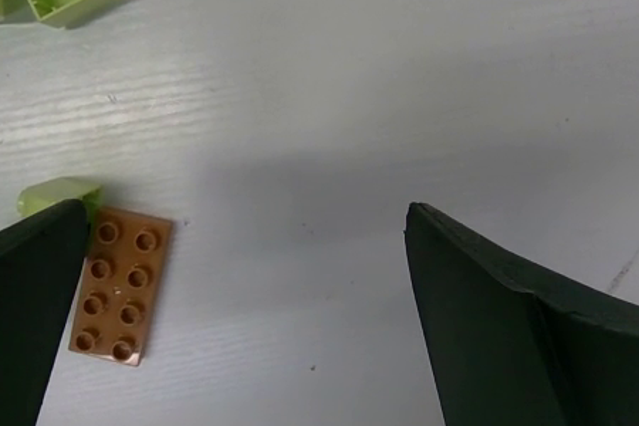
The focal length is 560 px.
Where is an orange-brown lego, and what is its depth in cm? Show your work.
Location: (128, 254)
Edge pixels: (103, 357), (136, 213)
Apparent span = √((136 - 103)² + (357 - 213)²) = 148 px
Physical span ≈ 6.4 cm
Depth = focal length × physical span / apparent span = 560 × 6.4 / 148 = 24.2 cm
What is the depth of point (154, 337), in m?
0.245
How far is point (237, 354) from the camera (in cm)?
24.4
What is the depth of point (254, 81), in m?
0.236
